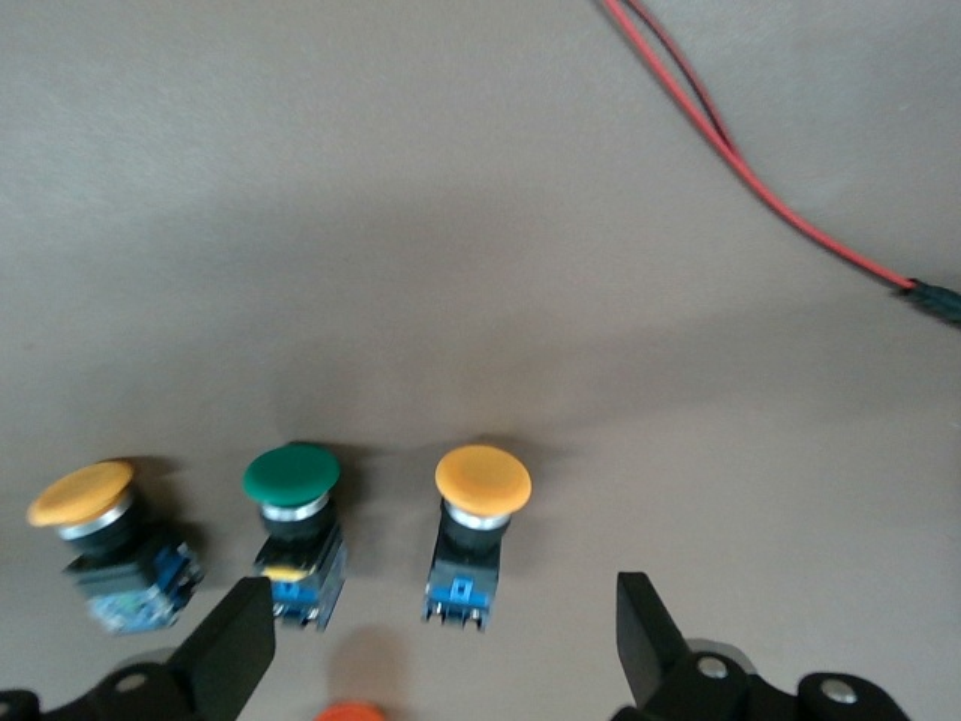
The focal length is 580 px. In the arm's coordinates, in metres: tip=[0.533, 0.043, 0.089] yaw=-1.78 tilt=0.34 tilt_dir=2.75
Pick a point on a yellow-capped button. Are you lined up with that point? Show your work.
Yellow-capped button: at (482, 479)
Going straight down, the gripper lands at: (474, 421)
Gap right in the picture ≈ 0.005 m
Gap up in the picture ≈ -0.011 m
Picture right, in the arm's axes = (cos(yaw), sin(yaw)) = (cos(-1.78), sin(-1.78)) = (-0.208, -0.978)
Picture up, in the arm's axes = (-sin(yaw), cos(yaw)) = (0.978, -0.208)
Move = gap right × picture right + gap up × picture up = 0.005 × (-0.208, -0.978) + (-0.011) × (0.978, -0.208) = (-0.012, -0.003) m
Target = tip + move = (0.533, 0.043) + (-0.012, -0.003) = (0.521, 0.040) m
Length of the move = √((-0.012)² + (-0.003)²) = 0.012 m
Lined up (within 0.02 m)? 0.012 < 0.02, so yes
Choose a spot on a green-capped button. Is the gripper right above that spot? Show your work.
Green-capped button: at (295, 473)
Going straight down, the gripper lands at: (474, 421)
Gap right in the picture ≈ -0.074 m
Gap up in the picture ≈ -0.014 m
Picture right, in the arm's axes = (cos(yaw), sin(yaw)) = (cos(-1.78), sin(-1.78)) = (-0.208, -0.978)
Picture up, in the arm's axes = (-sin(yaw), cos(yaw)) = (0.978, -0.208)
Move = gap right × picture right + gap up × picture up = -0.074 × (-0.208, -0.978) + (-0.014) × (0.978, -0.208) = (0.002, 0.075) m
Target = tip + move = (0.533, 0.043) + (0.002, 0.075) = (0.535, 0.118) m
Length of the move = √(0.002² + 0.075²) = 0.075 m
Lined up (within 0.02 m)? 0.075 ≥ 0.02, so no
